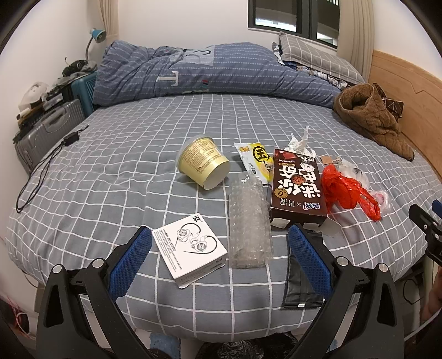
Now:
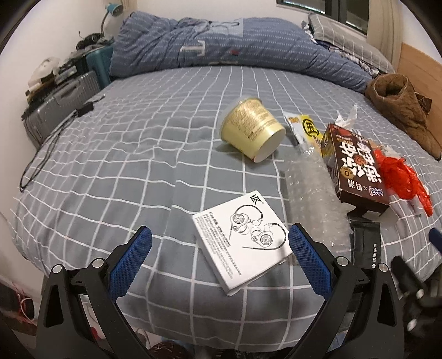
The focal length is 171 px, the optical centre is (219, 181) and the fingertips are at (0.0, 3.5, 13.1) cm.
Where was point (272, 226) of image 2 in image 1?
[206, 237]
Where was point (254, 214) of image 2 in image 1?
[194, 229]
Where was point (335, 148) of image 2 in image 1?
[274, 172]
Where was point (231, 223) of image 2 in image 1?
[177, 235]
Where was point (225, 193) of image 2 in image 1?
[181, 215]
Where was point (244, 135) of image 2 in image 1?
[194, 169]
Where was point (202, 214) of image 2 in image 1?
[158, 230]
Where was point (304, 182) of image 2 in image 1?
[237, 204]
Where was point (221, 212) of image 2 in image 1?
[171, 228]
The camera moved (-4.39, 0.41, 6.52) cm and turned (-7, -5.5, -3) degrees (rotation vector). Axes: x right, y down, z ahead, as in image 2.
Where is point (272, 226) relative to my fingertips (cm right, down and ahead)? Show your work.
Same point in image 1: (206, 237)
Lens distortion: small
Corrected for the turn = (206, 237) rotated by (7, 5.5, 3) degrees = (220, 214)
Disparity in x = 220 - 272 = -52 px
Pixels from centre = 220 - 219 = 1 px
Depth = (focal length · move right - pixels from centre · move ahead) / disparity = (171 · (-4.39) - 1 · 6.52) / (-52) = (-750.69 - 6.52) / (-52) = -757.21 / (-52) = 14.6 cm
Right of the camera ≈ 4.8 cm
Down from the camera ≈ 4.1 cm
Offset = (right, down, depth) - fingertips = (4.8, 4.1, 14.6) - (0.0, 3.5, 13.1) = (4.8, 0.6, 1.5) cm
Between the fingers? maybe
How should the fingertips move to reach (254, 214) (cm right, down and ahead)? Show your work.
Same point in image 1: (194, 229)
Lens distortion: small
Corrected for the turn = (194, 229) rotated by (7, 5.5, 3) degrees = (209, 206)
Disparity in x = 209 - 254 = -45 px
Pixels from centre = 209 - 219 = -10 px
Depth = (focal length · move right - pixels from centre · move ahead) / disparity = (171 · (-4.39) - (-10) · 6.52) / (-45) = (-750.69 - (-65.2)) / (-45) = -685.49 / (-45) = 15.2 cm
Right of the camera = (x - centre x) · depth / focal length = (254 - 219) · 15.2 / 171 = 3.1 cm
Down from the camera = (y - centre y) · depth / focal length = (214 - 181) · 15.2 / 171 = 2.9 cm
Offset = (right, down, depth) - fingertips = (3.1, 2.9, 15.2) - (0.0, 3.5, 13.1) = (3.1, -0.6, 2.1) cm
Between the fingers? no
